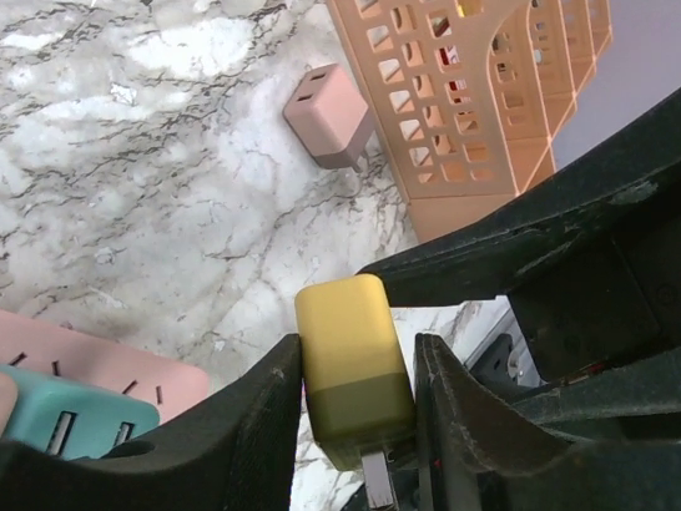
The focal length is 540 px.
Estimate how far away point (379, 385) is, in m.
0.134
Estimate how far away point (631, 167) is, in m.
0.158
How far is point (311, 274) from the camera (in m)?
0.326
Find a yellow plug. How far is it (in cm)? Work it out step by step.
Pixel: (357, 384)
Edge pixels: (308, 406), (409, 387)
Size in pixels = sqrt((409 - 308)**2 + (406 - 387)**2) = 103 px
Physical size ~ 2.5 cm
Distance = focal length * physical size / size in pixels = 540 * 2.5 / 103 = 13.1 cm
